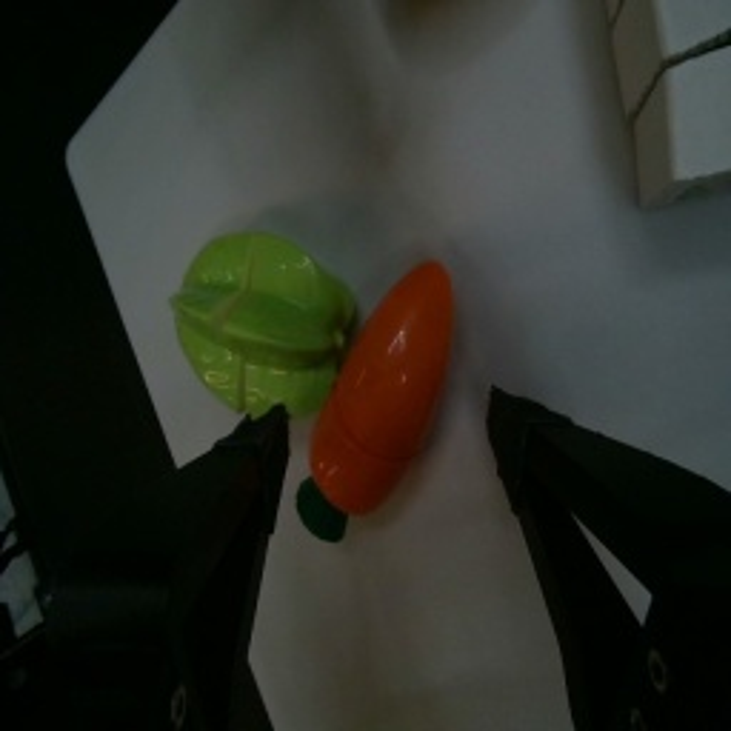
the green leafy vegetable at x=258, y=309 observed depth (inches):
6
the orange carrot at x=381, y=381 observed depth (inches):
6
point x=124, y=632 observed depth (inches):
3
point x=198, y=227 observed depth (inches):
8
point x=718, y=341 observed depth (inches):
5
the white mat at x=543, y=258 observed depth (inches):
6
